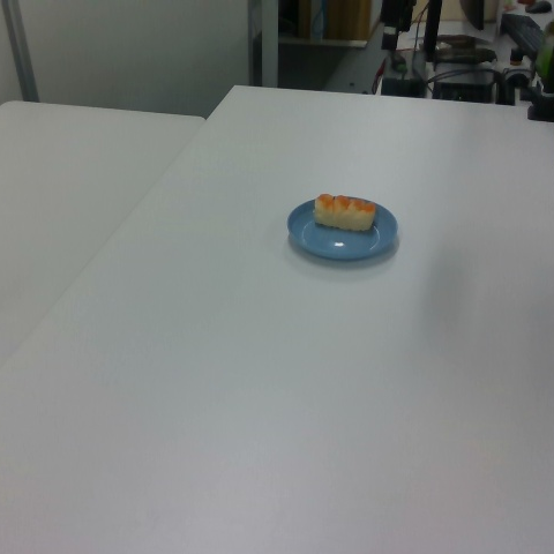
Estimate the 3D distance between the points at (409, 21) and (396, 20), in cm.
12.3
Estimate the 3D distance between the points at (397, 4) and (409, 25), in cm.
13.2
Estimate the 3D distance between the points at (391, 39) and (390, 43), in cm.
0.5
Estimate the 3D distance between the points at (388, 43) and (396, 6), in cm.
6.1
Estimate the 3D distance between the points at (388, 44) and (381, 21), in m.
0.04
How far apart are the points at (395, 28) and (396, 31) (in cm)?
0.8
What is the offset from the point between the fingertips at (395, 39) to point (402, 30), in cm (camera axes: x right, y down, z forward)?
2.0, -2.5, 3.0
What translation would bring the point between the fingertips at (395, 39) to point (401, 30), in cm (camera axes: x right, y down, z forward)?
1.8, -2.5, 3.1
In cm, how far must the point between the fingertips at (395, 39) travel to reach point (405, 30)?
4.4
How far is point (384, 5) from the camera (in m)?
0.99
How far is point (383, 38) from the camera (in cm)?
103.9
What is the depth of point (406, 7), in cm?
101.0
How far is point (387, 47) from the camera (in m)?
1.04
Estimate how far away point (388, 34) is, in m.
1.03
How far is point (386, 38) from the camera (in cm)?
103.1
